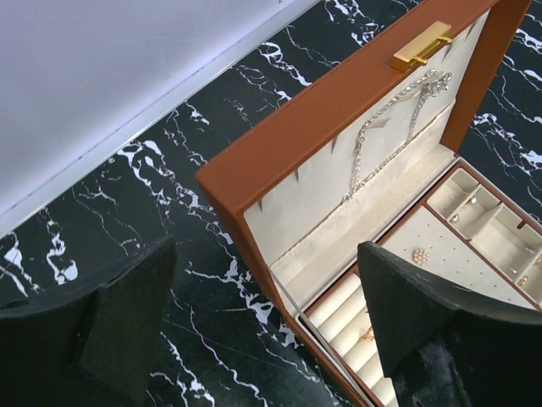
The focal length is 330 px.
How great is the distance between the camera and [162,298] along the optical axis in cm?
13.0

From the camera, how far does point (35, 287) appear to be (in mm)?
322

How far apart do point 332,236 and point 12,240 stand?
324mm

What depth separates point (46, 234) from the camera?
1.116 feet

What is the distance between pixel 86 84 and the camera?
32.2cm

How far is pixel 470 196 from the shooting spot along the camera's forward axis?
0.306 metres

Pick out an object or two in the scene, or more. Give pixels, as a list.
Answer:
- fine chain [398, 119]
- ring rolls [347, 326]

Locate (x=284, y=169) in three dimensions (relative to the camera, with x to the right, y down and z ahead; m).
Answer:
(0.005, -0.015, 0.129)

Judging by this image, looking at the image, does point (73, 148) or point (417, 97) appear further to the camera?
point (73, 148)

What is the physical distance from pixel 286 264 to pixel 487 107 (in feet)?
1.161

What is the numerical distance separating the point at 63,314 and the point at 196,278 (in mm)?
268

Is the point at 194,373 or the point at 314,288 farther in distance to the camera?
the point at 194,373

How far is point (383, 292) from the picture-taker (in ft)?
0.381

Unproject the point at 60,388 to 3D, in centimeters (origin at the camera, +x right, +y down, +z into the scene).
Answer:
(-4.6, 4.0, 7.2)

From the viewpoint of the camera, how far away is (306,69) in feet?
1.385

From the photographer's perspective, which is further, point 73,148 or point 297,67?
point 297,67

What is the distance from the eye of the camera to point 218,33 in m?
0.410

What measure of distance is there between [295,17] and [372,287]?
1.435 ft
